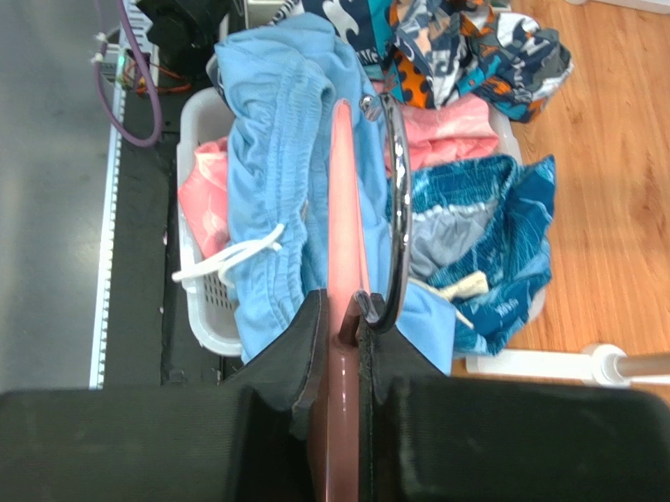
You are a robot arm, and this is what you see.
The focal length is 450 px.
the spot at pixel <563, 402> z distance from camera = 0.033m.
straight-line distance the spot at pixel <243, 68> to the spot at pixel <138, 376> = 0.321m.
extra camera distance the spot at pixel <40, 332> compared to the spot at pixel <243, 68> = 0.068m.
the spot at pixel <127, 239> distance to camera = 0.493m.
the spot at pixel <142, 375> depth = 0.464m.
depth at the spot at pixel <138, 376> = 0.463m.
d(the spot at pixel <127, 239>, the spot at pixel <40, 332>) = 0.125m.
